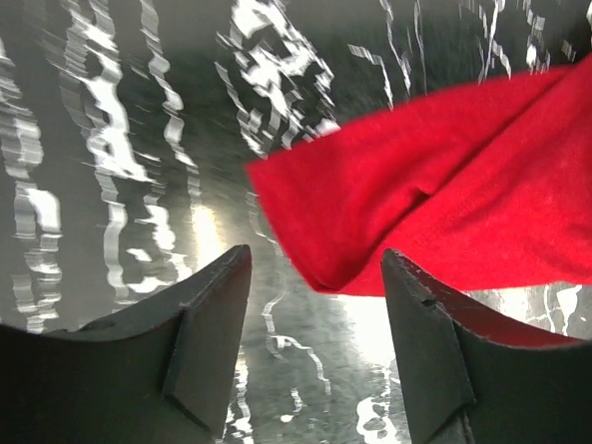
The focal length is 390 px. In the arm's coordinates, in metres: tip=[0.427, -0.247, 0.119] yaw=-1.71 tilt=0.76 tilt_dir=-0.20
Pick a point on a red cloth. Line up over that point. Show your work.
Red cloth: at (500, 181)
Going straight down, the gripper lands at: (308, 224)
Error right in the picture ≈ 0.114 m
Error up in the picture ≈ 0.029 m
Picture right, in the arm's axes = (cos(yaw), sin(yaw)) = (cos(-1.71), sin(-1.71)) = (-0.139, -0.990)
Picture up, in the arm's axes = (-sin(yaw), cos(yaw)) = (0.990, -0.139)
Move = error right × picture right + error up × picture up = 0.114 × (-0.139, -0.990) + 0.029 × (0.990, -0.139) = (0.013, -0.117) m
Goal = tip + move = (0.427, -0.247) + (0.013, -0.117) = (0.440, -0.364) m
Distance to move = √(0.013² + (-0.117)²) = 0.118 m
Lined up to begin with (within 0.02 m)? 0.118 ≥ 0.02, so no
